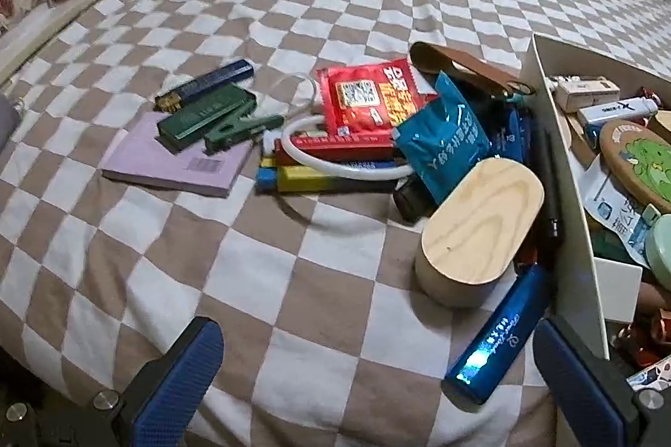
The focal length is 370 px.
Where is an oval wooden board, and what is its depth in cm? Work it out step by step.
Location: (470, 239)
Edge pixels: (447, 197), (519, 245)
Apparent span = √((519 - 447)² + (245 - 197)²) = 87 px
True span ≈ 4.2 cm
Distance from the camera = focal length · true span / apparent span = 370 · 4.2 / 87 = 17.9 cm
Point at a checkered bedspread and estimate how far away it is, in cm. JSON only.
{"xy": [82, 272], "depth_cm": 15.6}
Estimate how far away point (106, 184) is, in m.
0.19
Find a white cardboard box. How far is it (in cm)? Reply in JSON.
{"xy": [579, 305], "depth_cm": 15.0}
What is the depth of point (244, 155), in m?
0.21
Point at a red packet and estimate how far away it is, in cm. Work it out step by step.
Location: (366, 99)
Edge pixels: (323, 105), (418, 93)
Apparent span = √((418 - 323)² + (105 - 93)²) = 96 px
True span ≈ 6.3 cm
Distance from the camera = focal length · true span / apparent span = 370 · 6.3 / 96 = 24.3 cm
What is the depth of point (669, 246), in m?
0.16
